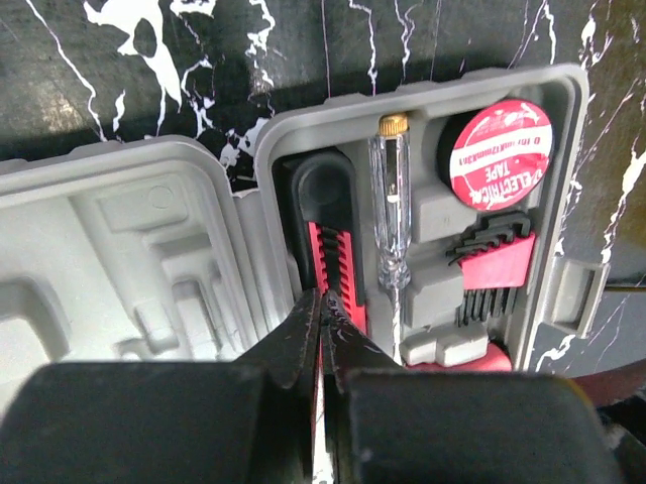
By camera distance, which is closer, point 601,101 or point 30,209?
point 30,209

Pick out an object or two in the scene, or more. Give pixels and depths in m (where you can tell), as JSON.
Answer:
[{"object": "clear-handled screwdriver", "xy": [391, 202]}, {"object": "black-and-red knife", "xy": [328, 238], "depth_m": 0.141}]

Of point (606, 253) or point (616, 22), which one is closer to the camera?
point (616, 22)

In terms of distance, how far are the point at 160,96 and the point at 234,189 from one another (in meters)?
0.038

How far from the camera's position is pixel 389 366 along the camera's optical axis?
0.081m

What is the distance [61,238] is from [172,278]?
3.7 centimetres

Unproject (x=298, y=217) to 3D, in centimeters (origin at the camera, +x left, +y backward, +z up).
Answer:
(0.9, -13.3, 1.0)

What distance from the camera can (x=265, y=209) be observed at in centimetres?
12.5

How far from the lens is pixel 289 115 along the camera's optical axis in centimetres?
11.6

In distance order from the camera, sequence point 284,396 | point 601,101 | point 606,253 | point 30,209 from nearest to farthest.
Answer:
point 284,396 → point 30,209 → point 601,101 → point 606,253

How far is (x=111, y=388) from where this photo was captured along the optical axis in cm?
3.2

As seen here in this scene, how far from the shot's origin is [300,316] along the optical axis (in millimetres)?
109

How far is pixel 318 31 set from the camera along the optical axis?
0.413 feet

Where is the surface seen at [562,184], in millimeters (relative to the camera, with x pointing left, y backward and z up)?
(-95, -156, 25)

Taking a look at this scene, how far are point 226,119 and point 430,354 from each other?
0.144 metres

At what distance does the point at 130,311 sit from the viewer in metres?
0.147

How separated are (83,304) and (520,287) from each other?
7.51 inches

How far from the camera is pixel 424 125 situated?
0.141m
